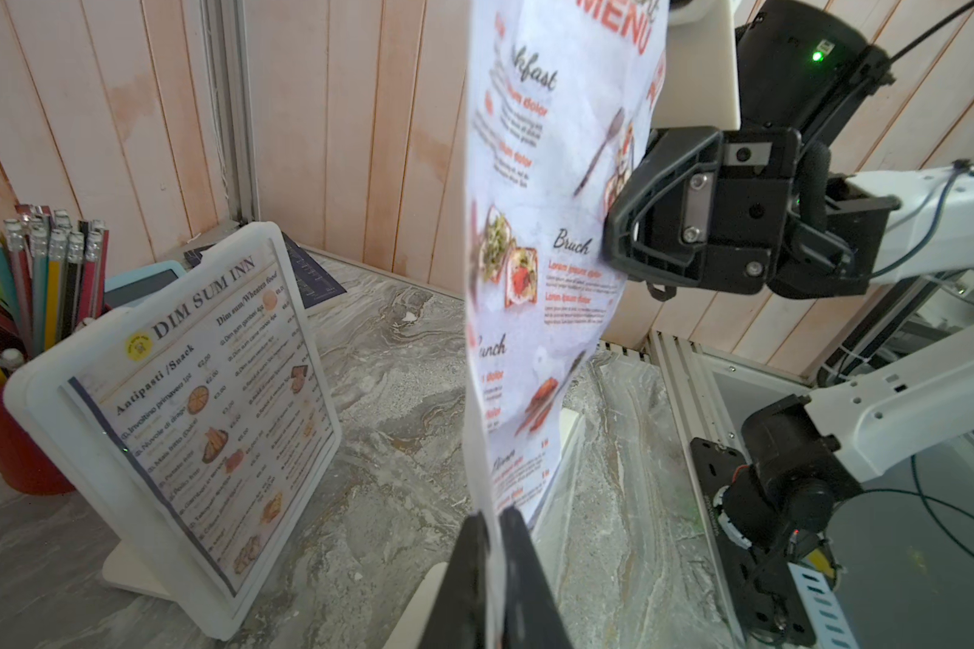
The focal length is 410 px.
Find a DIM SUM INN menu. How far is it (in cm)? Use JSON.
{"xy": [206, 392], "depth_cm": 24.2}
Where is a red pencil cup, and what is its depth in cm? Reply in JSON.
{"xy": [27, 471], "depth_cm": 29.5}
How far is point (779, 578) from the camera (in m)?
0.401
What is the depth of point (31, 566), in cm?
28.0
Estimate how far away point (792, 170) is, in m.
0.172
